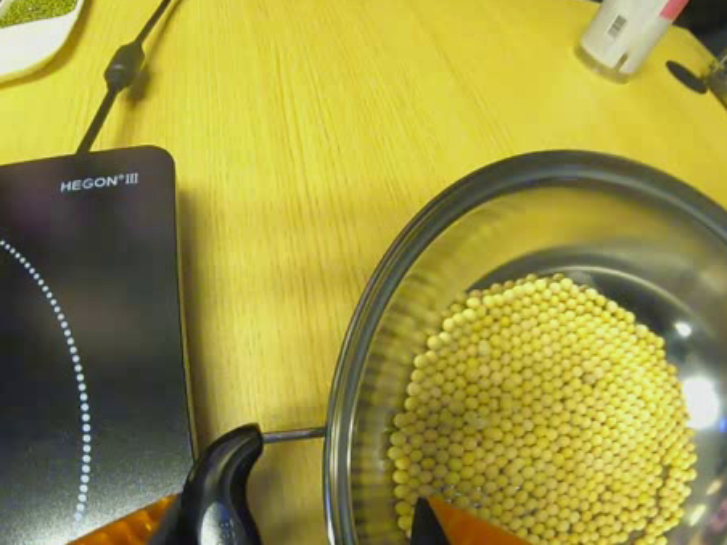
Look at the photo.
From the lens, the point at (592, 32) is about 358 mm away.
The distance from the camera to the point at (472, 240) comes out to 196 mm.
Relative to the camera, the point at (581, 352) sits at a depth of 220 mm.
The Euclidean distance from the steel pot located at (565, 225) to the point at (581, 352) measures 66 mm.
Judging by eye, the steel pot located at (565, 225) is 216 mm from the camera.
